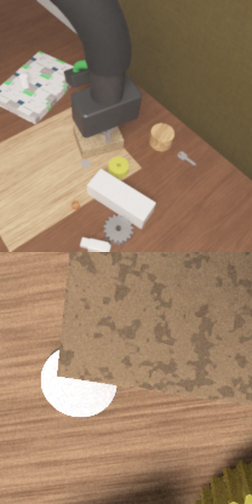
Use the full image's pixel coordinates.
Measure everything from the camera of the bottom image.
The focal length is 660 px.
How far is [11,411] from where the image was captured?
0.623 ft

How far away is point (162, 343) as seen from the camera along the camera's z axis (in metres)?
0.147

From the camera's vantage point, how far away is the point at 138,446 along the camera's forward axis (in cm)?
19.2

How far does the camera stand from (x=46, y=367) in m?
0.183

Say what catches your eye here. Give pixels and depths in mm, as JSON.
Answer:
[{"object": "coin", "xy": [74, 391], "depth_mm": 185}]

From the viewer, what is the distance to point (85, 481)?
7.74 inches
